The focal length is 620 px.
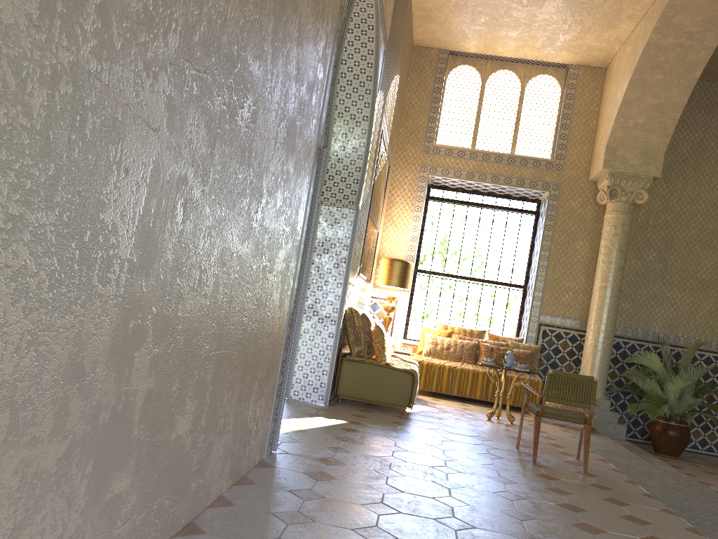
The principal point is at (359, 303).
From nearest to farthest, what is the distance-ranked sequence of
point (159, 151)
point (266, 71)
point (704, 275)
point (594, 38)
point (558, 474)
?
point (159, 151)
point (266, 71)
point (558, 474)
point (594, 38)
point (704, 275)

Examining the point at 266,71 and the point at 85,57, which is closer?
the point at 85,57

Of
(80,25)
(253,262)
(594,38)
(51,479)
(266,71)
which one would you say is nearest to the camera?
(80,25)

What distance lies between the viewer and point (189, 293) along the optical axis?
3.43 metres

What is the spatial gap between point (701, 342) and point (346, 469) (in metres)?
9.62

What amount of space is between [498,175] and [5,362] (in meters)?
13.6

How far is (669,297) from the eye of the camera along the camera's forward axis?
1401cm

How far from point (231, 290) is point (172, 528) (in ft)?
4.99

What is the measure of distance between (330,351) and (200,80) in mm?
6878

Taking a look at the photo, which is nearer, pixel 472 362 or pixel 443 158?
pixel 472 362

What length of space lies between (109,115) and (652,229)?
14025 mm

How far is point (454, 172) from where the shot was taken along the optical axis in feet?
47.9

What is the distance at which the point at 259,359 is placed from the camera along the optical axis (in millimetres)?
5163

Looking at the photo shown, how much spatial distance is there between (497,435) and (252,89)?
7153 mm

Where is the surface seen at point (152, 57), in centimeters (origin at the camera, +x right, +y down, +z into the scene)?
(-86, -103, 260)

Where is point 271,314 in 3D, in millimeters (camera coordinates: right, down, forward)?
(-753, 84, 5313)

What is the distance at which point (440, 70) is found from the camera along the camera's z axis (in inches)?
578

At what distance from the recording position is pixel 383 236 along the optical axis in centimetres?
1472

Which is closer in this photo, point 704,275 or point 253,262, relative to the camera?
point 253,262

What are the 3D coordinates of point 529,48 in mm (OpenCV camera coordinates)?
(3823, -5738, 13960)

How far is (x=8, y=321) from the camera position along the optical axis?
1.97 metres

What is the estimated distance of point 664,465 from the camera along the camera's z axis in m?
10.4

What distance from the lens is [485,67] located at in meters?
14.8
